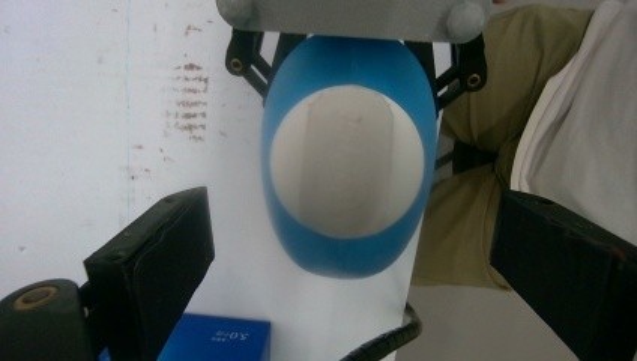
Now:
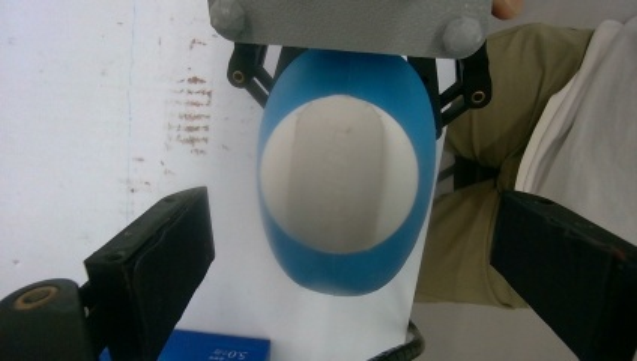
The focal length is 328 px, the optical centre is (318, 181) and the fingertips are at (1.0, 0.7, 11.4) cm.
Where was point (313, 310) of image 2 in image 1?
[314, 293]
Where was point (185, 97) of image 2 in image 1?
[182, 83]
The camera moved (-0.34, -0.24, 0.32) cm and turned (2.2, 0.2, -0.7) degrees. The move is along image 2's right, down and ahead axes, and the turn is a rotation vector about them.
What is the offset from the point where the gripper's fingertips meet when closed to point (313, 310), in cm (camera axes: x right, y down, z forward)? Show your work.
Match in image 1: (314, 293)
Lens distortion: small
With the camera's turn undone = (314, 293) rotated by (-2.2, -0.2, 0.7) degrees = (311, 307)
Shift in y = 307 − 310 = -3 px, too small to triangulate
Estimated depth ≈ 33.7 cm
Right of the camera ≈ -0.6 cm
Down from the camera ≈ 13.4 cm
From the fingertips = (right, down, depth) − fingertips = (-0.6, 13.4, 33.7) − (1.0, 0.7, 11.4) = (-1.6, 12.7, 22.3) cm
Between the fingers? no
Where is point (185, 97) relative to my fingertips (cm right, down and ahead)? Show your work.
Match in image 1: (182, 83)
Lens distortion: small
With the camera's turn undone = (182, 83) rotated by (-2.2, -0.2, 0.7) degrees = (183, 95)
Shift in x = 183 − 185 = -2 px, too small to triangulate
Estimated depth ≈ 30.6 cm
Right of the camera = (x − centre x) × depth / focal length = (185 − 318) × 30.6 / 328 = -12.4 cm
Down from the camera = (y − centre y) × depth / focal length = (97 − 181) × 30.6 / 328 = -7.8 cm
From the fingertips = (right, down, depth) − fingertips = (-12.4, -7.8, 30.6) − (1.0, 0.7, 11.4) = (-13.4, -8.5, 19.2) cm
Between the fingers? no
